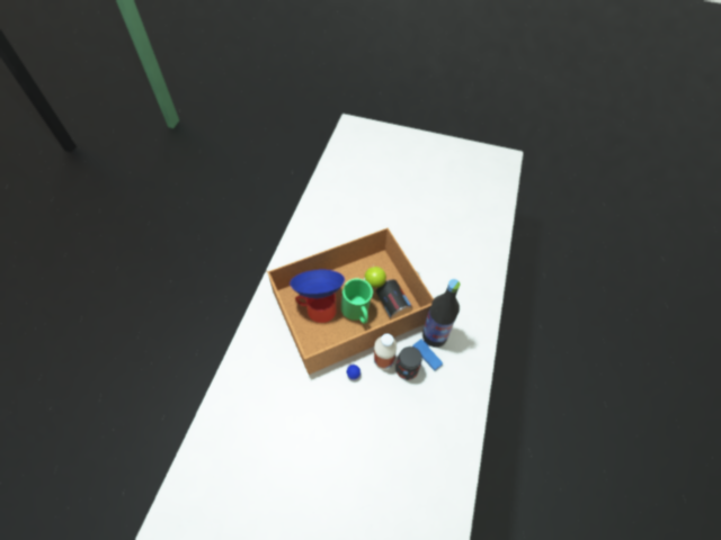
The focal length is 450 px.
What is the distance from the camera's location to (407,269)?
1.389m

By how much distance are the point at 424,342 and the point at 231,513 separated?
0.663m

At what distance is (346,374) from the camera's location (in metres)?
1.260

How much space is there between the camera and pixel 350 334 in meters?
1.348

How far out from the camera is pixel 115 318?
2306mm

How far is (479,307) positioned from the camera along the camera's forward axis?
141.2 centimetres

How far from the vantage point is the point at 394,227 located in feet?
5.173

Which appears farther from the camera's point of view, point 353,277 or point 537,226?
point 537,226

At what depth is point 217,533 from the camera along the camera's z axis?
1.065m

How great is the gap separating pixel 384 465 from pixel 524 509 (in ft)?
3.505

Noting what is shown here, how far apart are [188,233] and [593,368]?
7.453 feet

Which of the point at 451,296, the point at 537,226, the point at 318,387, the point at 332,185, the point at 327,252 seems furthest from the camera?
the point at 537,226

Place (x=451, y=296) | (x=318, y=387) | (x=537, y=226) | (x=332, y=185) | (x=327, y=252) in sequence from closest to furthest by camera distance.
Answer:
(x=451, y=296)
(x=318, y=387)
(x=327, y=252)
(x=332, y=185)
(x=537, y=226)

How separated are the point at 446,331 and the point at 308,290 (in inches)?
16.11

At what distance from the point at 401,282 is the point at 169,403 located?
4.322ft

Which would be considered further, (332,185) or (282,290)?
(332,185)

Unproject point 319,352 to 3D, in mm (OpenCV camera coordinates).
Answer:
(-108, 217, 1191)

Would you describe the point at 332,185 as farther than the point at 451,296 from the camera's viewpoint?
Yes

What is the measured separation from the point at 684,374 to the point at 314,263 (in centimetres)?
197.7

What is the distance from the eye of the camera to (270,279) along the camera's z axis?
4.297 ft

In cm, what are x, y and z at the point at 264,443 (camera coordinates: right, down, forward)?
(-25.0, 45.2, 117.7)

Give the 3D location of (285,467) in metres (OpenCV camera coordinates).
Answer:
(-0.190, 0.500, 1.148)

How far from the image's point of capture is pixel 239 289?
7.927ft
